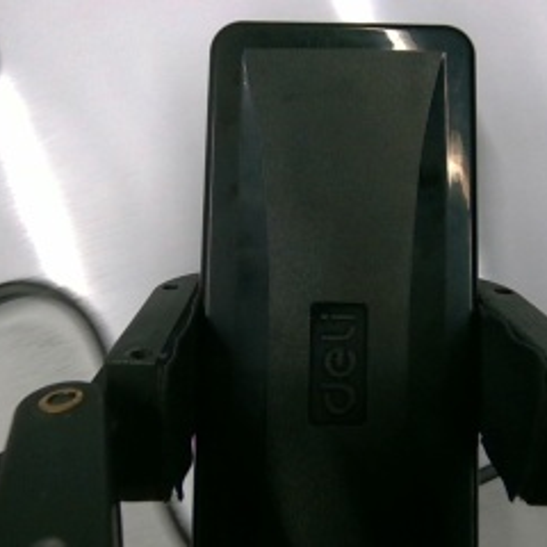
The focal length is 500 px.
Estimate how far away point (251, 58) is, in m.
0.081
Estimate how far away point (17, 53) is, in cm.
12.0
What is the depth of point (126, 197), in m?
0.118
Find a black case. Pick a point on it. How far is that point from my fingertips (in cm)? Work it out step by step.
Where the fingertips would meet: pixel (318, 302), depth ≈ 11.2 cm
Black case: pixel (338, 425), depth ≈ 7.4 cm
Forward = object depth - fingertip depth = 7.4 - 11.2 = -3.8 cm
Right of the fingertips ≈ 0.0 cm
Down from the fingertips ≈ 1.6 cm
Total distance = sqrt(forward^2 + right^2 + down^2) = sqrt((-3.8)^2 + 0.0^2 + 1.6^2) = 4.1 cm
